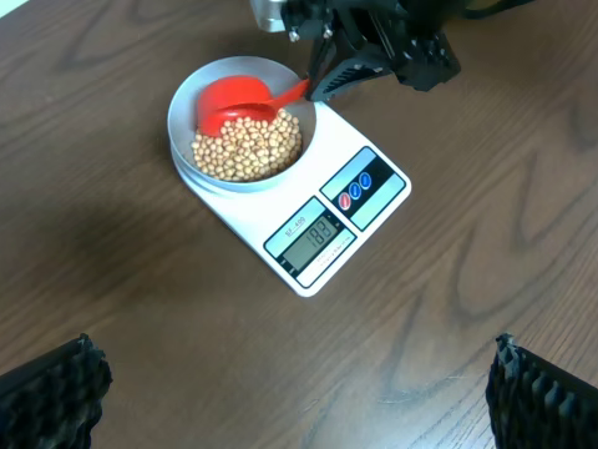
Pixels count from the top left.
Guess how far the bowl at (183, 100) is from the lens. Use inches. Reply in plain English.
The bowl at (183, 100) sits about 13.5 in away.
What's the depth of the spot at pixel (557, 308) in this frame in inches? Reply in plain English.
Around 14.4 in.
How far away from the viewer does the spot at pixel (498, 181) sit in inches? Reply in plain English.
It's 16.0 in away.
